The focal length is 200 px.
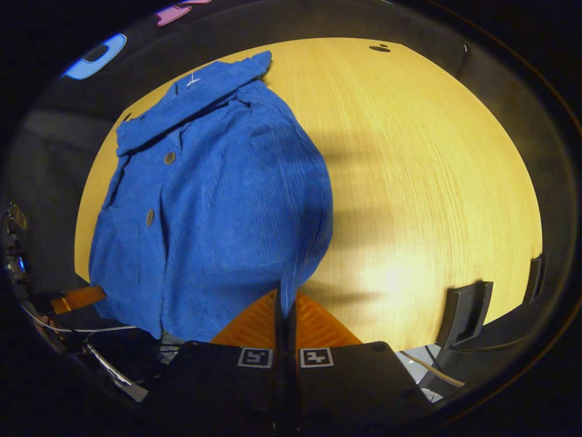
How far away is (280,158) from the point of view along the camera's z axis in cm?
19.5

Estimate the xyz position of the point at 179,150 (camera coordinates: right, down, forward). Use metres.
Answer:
(-0.161, -0.114, 0.233)

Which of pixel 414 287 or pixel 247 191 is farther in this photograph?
pixel 247 191

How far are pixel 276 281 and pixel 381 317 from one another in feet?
0.350

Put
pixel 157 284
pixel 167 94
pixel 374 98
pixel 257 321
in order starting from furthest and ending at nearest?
pixel 167 94, pixel 374 98, pixel 157 284, pixel 257 321

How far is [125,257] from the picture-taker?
0.203 m

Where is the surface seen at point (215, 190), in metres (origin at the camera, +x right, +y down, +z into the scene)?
(-0.086, -0.037, 0.207)

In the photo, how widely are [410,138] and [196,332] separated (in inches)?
14.02

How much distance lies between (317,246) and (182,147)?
0.248 metres

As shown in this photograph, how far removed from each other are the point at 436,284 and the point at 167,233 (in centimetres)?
29.5

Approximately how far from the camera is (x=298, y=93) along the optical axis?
236 millimetres

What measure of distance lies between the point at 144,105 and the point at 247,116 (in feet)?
1.808

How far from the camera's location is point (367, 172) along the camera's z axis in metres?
0.184

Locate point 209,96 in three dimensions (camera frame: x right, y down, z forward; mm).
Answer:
(-125, -221, 230)

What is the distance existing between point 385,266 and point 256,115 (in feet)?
0.804

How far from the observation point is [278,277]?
0.542ft

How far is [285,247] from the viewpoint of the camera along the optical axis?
177 millimetres

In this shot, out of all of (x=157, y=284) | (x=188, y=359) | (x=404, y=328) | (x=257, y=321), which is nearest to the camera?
(x=188, y=359)

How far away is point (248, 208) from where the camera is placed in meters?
0.193

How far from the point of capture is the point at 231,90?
224 mm

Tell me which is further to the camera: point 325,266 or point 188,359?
point 325,266

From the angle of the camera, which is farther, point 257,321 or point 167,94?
point 167,94

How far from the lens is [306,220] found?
0.584 feet
